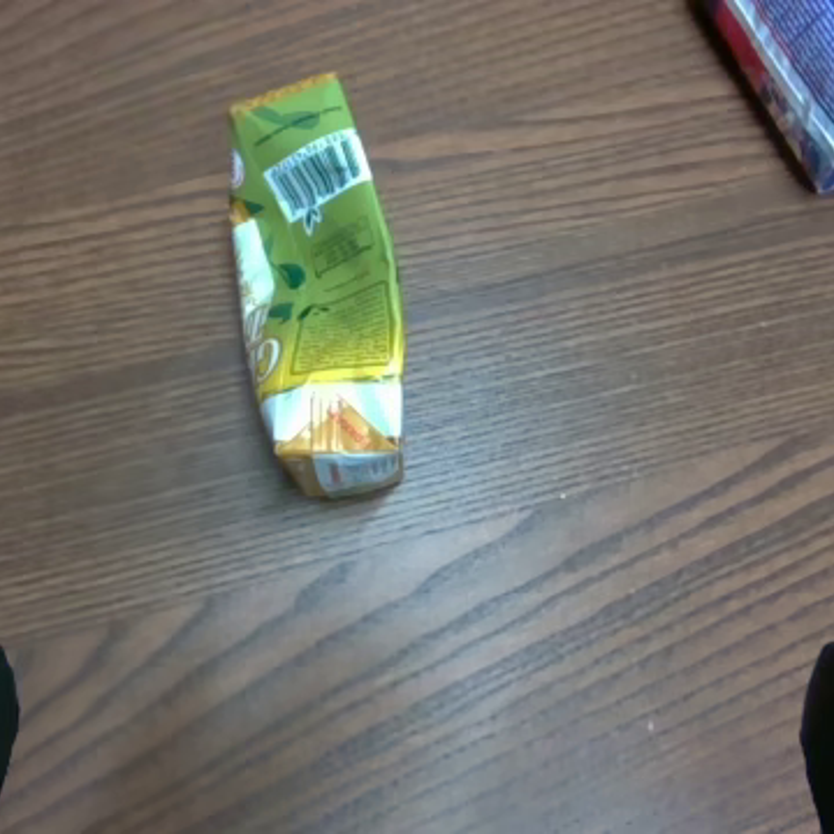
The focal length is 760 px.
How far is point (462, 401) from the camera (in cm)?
28.4
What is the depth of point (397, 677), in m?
0.256
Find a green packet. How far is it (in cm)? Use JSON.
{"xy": [313, 251], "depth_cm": 24.0}
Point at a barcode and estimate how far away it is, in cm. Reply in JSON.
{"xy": [325, 170], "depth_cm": 24.0}
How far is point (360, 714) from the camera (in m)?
0.252
